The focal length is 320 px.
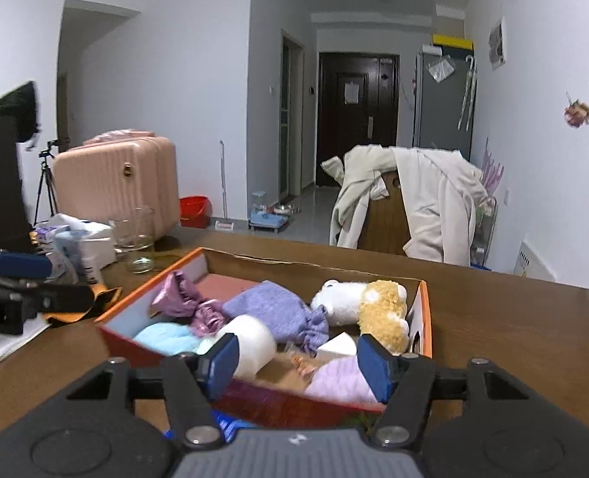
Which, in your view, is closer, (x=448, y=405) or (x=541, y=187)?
(x=448, y=405)

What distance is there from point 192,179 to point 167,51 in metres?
1.364

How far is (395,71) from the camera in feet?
13.025

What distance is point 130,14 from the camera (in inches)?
98.87

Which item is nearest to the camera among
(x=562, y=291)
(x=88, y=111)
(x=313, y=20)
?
(x=562, y=291)

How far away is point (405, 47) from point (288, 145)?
2.266 metres

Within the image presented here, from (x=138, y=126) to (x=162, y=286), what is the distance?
3232 mm

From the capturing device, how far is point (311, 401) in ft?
0.701

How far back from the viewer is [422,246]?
1033mm

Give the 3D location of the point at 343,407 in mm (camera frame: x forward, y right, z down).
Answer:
(207, 35, 121)

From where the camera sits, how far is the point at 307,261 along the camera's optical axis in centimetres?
60.3

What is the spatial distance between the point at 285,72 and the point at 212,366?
393.7 centimetres

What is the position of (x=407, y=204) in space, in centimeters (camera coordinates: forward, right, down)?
(105.7, 38.7, -12.2)

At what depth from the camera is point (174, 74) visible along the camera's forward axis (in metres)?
2.673

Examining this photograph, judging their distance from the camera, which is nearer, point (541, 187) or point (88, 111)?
point (541, 187)

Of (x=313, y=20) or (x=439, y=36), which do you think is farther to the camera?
(x=313, y=20)

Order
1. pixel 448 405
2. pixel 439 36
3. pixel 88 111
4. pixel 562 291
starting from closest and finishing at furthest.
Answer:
pixel 448 405 → pixel 562 291 → pixel 439 36 → pixel 88 111

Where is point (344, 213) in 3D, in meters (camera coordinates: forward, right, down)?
(1.123, 0.174, -0.090)

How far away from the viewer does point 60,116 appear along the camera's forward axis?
325.3cm

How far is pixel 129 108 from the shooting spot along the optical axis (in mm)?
2927

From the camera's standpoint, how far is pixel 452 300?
470 millimetres

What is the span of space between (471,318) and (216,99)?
9.192ft

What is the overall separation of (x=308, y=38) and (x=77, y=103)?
3.154 m
